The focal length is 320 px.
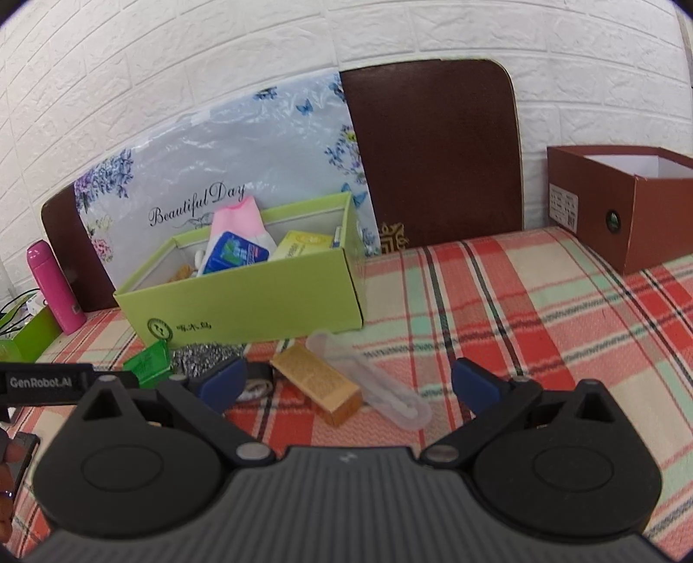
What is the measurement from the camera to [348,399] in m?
0.219

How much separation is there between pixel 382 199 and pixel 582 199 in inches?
10.20

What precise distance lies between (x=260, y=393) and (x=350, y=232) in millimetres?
175

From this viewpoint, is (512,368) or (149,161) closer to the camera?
(512,368)

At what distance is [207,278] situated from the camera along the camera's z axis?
10.99 inches

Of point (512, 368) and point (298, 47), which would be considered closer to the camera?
point (512, 368)

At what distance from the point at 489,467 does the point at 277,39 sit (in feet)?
1.479

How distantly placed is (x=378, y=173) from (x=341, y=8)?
0.229m

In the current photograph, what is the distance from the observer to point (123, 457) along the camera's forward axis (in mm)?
44

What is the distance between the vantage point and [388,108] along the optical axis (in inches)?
13.58

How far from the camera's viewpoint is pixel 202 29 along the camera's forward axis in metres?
0.306

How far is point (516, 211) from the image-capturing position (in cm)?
39.4

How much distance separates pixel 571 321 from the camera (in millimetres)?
240

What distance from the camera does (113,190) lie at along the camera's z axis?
1.304 feet

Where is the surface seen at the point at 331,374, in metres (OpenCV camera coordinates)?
(-0.011, 0.072, 0.237)

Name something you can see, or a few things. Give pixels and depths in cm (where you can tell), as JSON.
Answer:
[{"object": "amber box", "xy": [321, 386], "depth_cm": 23.0}, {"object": "clear plastic case", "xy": [377, 386]}, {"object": "brown open box", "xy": [624, 208]}]

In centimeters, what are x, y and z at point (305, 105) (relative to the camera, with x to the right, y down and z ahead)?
(-5.0, -21.0, 34.6)
